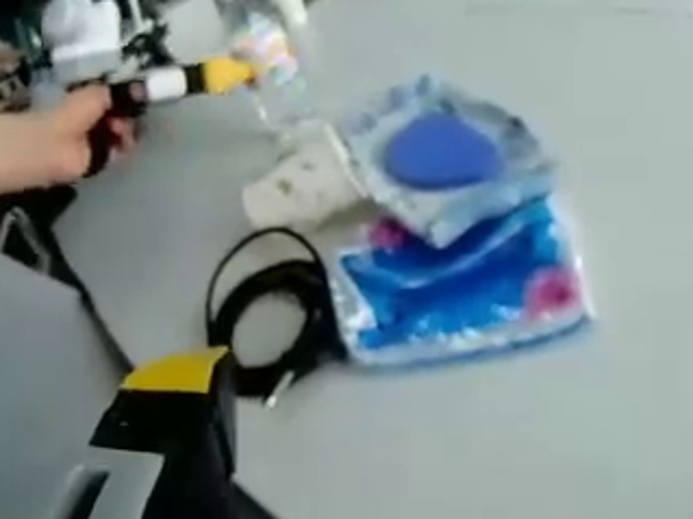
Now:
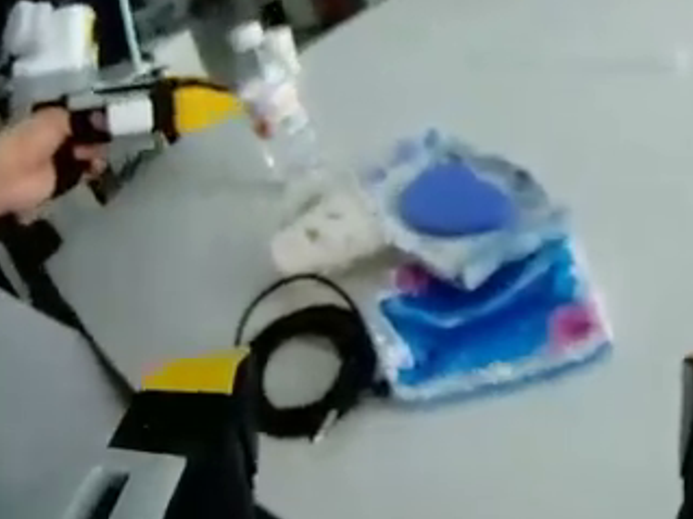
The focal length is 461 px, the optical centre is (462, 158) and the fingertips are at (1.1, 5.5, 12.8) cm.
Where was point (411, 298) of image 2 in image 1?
[383, 255]
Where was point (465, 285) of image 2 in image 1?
[435, 243]
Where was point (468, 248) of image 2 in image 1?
[442, 203]
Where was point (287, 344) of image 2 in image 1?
[257, 301]
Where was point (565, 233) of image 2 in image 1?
[550, 188]
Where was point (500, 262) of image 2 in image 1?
[476, 218]
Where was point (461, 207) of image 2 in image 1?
[447, 158]
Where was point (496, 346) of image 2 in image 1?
[465, 310]
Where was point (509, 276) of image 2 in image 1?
[484, 234]
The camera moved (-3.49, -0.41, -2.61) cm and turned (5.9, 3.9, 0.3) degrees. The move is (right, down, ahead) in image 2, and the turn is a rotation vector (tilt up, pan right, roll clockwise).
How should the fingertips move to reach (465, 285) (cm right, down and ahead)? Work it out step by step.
In image 1: (435, 243)
Lens distortion: small
With the camera's turn undone = (435, 243) rotated by (-5.9, -3.9, -0.3) degrees = (403, 294)
Parallax in x = 403 - 465 = -62 px
Pixels from centre = 403 - 462 = -59 px
Depth = (focal length * move right - pixels from centre * move ahead) / parallax = (461 * (-3.49) - (-59) * (-2.61)) / (-62) = (-1608.89 - 153.99) / (-62) = -1762.88 / (-62) = 28.4 cm
Right of the camera: about 0.2 cm
Down from the camera: about 8.1 cm
From the fingertips = (right, down, depth) - fingertips = (0.2, 8.1, 28.4) - (1.1, 5.5, 12.8) = (-0.9, 2.6, 15.6) cm
Between the fingers? no
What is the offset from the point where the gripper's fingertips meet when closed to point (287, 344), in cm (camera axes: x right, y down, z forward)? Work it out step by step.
In image 1: (257, 301)
Lens distortion: large, but it mostly cancels out here
With the camera's turn undone = (257, 301) rotated by (-5.9, -3.9, -0.3) degrees = (210, 362)
Parallax in x = 210 - 287 = -77 px
Pixels from centre = 210 - 462 = -252 px
Depth = (focal length * move right - pixels from centre * move ahead) / parallax = (461 * (-3.49) - (-252) * (-2.61)) / (-77) = (-1608.89 - 657.72) / (-77) = -2266.61 / (-77) = 29.4 cm
Right of the camera: about -12.5 cm
Down from the camera: about 13.4 cm
From the fingertips = (right, down, depth) - fingertips = (-12.5, 13.4, 29.4) - (1.1, 5.5, 12.8) = (-13.6, 7.9, 16.6) cm
Between the fingers? no
